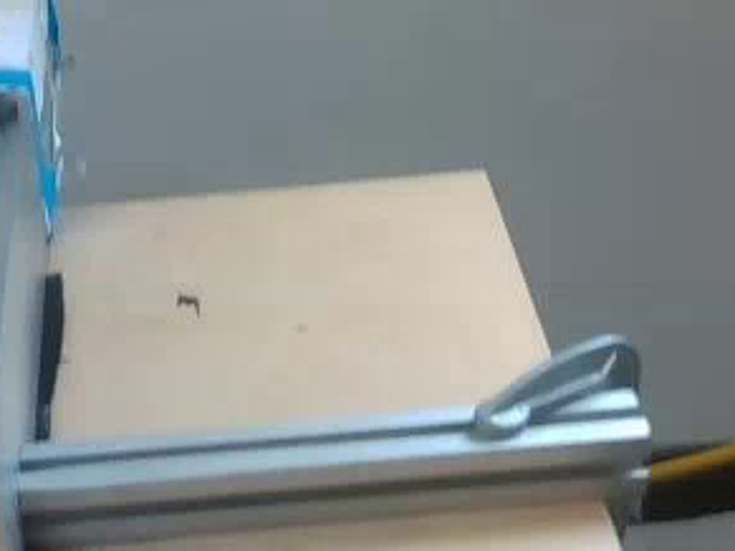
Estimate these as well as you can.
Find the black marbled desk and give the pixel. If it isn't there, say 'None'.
None
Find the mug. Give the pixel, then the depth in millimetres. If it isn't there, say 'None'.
None
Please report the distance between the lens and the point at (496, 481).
Looks like 592mm.
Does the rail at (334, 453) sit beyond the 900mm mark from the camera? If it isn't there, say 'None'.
No.
